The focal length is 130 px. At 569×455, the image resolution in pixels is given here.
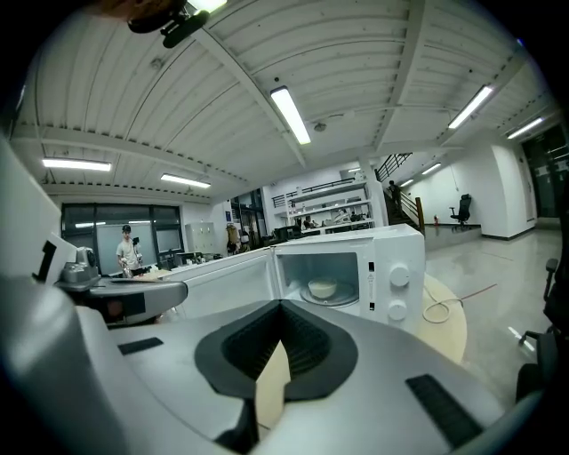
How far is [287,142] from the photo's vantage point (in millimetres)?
2288

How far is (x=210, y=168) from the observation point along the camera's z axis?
2838 mm

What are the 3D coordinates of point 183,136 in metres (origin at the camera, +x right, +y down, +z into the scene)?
(-1.634, -1.619, 1.653)

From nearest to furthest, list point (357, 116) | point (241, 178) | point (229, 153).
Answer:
point (357, 116)
point (229, 153)
point (241, 178)

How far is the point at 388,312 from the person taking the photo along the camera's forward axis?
212mm

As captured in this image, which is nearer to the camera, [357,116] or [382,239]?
[382,239]

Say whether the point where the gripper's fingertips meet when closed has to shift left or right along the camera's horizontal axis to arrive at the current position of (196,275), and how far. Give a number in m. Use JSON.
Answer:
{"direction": "left", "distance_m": 0.191}

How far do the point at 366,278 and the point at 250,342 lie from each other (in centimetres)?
30.7

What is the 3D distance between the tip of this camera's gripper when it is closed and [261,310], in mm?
19

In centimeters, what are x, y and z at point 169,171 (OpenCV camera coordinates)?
(-257.2, -141.0, 239.1)

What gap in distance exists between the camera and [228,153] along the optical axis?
8.234 feet

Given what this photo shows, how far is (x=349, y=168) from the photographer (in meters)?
4.034

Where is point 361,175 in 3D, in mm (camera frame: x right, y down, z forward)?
(1911, -1391, 2808)

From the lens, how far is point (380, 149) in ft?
8.717

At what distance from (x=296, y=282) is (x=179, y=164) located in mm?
3068

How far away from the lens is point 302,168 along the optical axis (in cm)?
352.9

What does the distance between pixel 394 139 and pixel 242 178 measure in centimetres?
430.2

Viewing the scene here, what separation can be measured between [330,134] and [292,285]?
310.1cm

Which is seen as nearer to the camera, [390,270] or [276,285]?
[390,270]

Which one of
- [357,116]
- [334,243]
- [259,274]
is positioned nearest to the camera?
[334,243]

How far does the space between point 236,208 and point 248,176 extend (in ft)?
4.810

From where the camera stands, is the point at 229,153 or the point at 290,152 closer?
the point at 229,153

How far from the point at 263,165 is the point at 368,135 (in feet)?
8.884

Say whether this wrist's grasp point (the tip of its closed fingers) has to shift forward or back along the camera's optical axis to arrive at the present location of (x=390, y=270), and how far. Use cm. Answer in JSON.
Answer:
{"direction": "forward", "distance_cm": 10.4}

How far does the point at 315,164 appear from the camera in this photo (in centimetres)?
337.8

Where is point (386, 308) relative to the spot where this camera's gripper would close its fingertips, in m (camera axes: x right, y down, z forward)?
(0.227, 0.106, 0.112)

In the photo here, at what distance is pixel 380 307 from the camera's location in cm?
22.9
